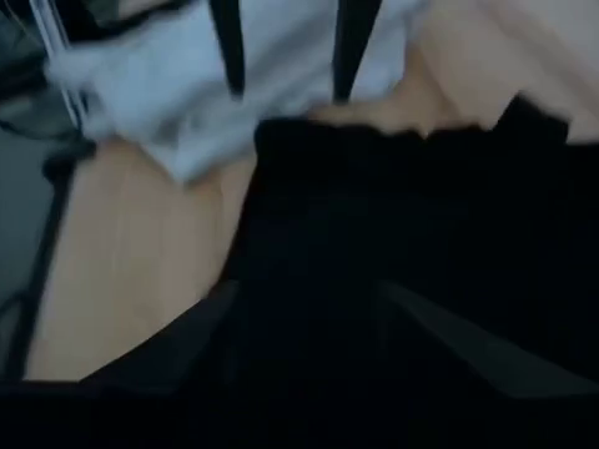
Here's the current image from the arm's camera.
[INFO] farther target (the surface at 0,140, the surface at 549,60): the surface at 0,140
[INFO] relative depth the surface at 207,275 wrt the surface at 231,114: -5.7 cm
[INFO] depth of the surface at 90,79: 37.5 cm
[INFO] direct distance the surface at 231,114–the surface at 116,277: 15.9 cm
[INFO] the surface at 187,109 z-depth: 32.8 cm
